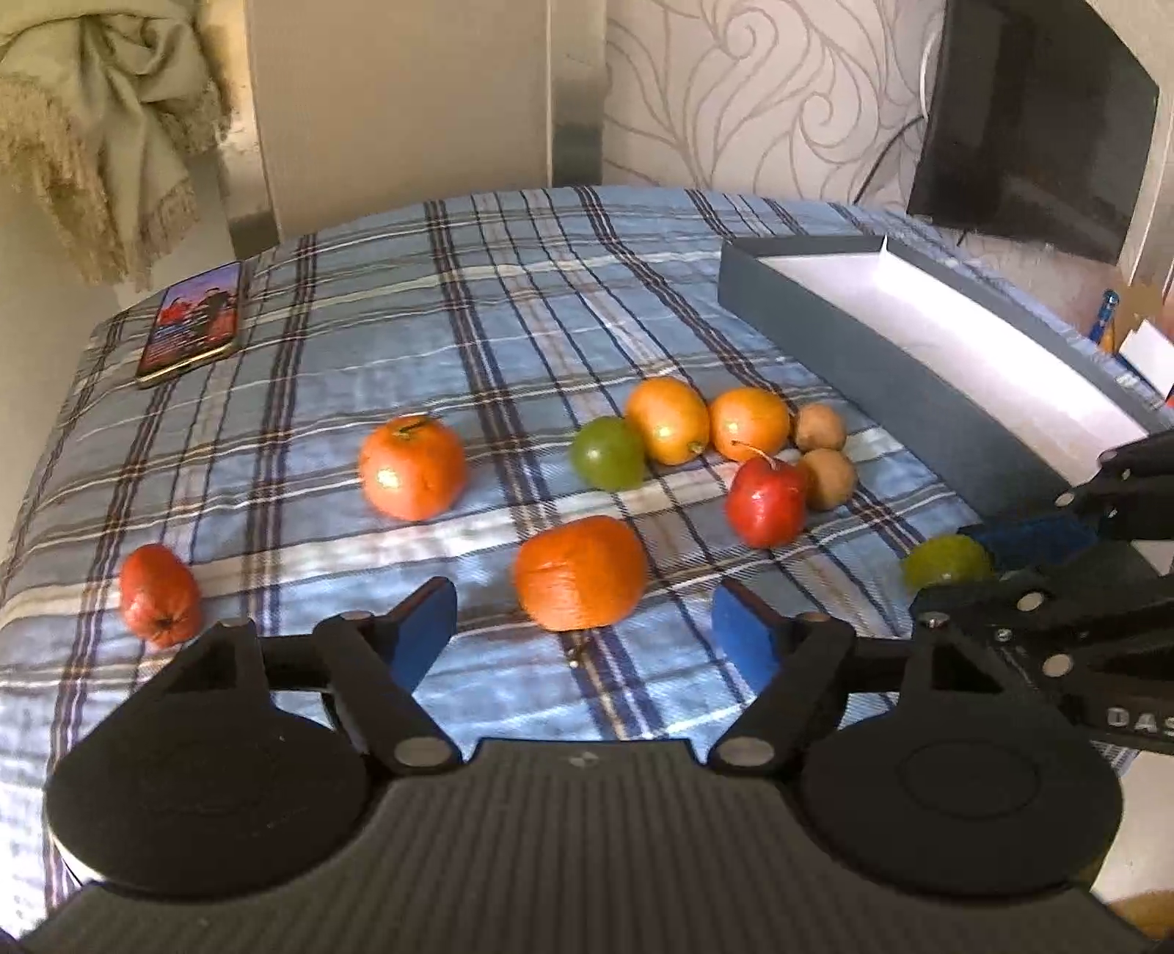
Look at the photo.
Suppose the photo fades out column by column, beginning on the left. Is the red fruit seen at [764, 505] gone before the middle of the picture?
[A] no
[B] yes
A
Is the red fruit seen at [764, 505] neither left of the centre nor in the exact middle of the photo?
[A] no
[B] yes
B
